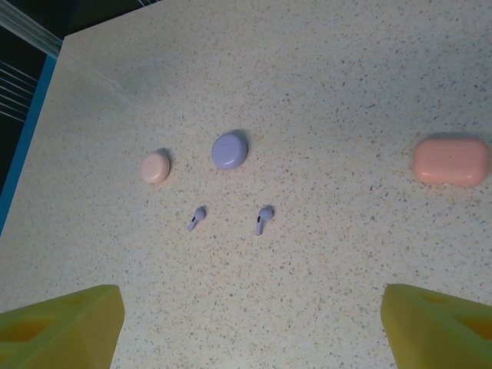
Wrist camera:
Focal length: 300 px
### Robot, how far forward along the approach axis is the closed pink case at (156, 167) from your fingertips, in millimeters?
about 338 millimeters

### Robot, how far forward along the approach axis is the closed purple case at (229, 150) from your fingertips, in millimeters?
about 299 millimeters

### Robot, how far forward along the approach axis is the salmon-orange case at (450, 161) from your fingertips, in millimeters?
about 185 millimeters

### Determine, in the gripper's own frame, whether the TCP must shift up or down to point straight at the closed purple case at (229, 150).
down

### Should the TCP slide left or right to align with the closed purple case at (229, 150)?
left

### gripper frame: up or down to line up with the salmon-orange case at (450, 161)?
down

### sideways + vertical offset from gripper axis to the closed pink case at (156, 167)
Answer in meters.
left by 0.135 meters, down by 0.095 meters

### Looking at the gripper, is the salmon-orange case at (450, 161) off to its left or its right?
right

